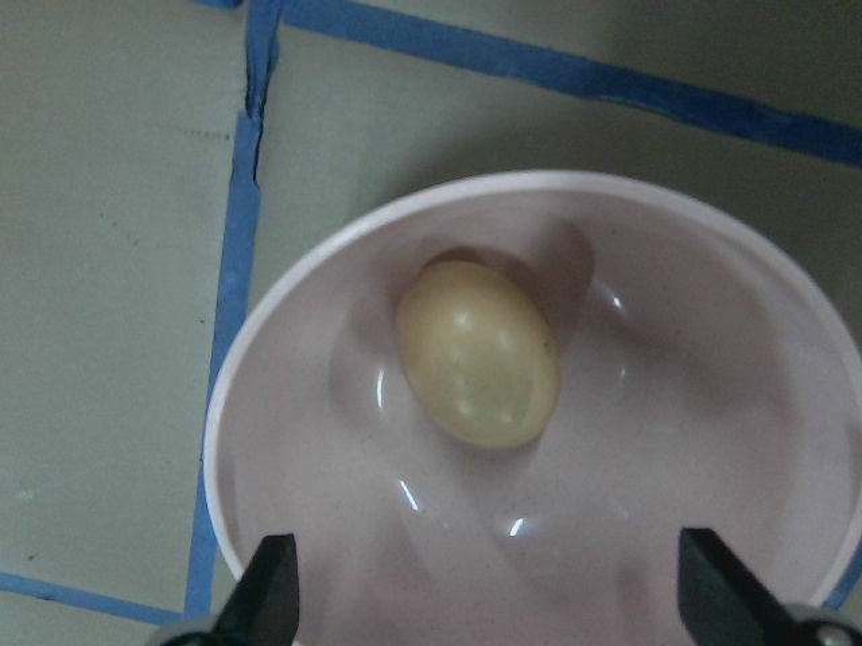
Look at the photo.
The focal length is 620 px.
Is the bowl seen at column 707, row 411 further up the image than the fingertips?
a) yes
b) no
a)
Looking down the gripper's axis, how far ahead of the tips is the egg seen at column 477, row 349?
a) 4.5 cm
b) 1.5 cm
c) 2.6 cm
b)
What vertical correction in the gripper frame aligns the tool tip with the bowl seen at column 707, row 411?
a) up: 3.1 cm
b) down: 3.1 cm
a)
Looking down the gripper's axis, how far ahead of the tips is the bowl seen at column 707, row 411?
2.1 cm
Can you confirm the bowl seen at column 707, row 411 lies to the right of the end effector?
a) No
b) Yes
b)
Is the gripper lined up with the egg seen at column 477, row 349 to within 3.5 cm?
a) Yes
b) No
b)
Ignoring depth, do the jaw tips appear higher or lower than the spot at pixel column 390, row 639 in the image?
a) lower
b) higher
b)
